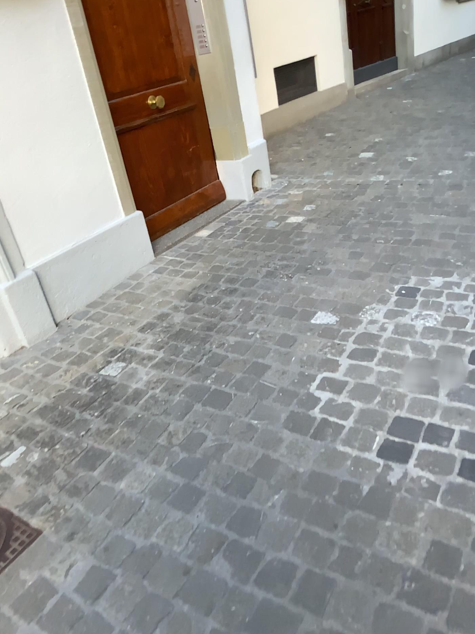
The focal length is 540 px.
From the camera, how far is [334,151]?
4.75 m

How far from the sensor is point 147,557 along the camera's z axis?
1464 millimetres

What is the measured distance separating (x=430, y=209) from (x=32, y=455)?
258cm

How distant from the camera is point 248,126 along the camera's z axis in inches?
153

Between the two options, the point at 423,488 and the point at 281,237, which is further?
the point at 281,237

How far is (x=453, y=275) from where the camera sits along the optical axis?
8.17ft

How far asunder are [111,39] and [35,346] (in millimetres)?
1769

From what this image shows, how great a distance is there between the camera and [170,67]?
344cm

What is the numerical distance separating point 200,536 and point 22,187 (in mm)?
1795

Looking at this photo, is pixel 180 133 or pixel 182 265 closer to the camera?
pixel 182 265

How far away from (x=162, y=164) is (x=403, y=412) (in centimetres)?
239

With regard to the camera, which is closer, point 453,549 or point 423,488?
point 453,549

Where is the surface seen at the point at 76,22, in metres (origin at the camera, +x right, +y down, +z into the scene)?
(-0.78, -1.43, 2.58)

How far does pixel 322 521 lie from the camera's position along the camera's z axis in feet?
4.80

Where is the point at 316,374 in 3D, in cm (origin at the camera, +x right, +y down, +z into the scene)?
(30, 22, 203)

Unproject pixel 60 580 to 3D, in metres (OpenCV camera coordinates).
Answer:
(-0.47, 0.71, 1.45)

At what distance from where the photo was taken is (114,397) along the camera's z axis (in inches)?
84.0

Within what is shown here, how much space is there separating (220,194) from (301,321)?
1936mm

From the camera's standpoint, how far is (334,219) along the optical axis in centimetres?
336

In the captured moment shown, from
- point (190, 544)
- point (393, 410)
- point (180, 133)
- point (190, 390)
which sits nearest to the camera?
point (190, 544)

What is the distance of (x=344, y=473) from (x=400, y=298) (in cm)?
106

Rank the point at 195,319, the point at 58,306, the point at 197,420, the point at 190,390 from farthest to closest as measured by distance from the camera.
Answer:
the point at 58,306 > the point at 195,319 > the point at 190,390 > the point at 197,420

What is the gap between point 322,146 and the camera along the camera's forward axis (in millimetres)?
4962
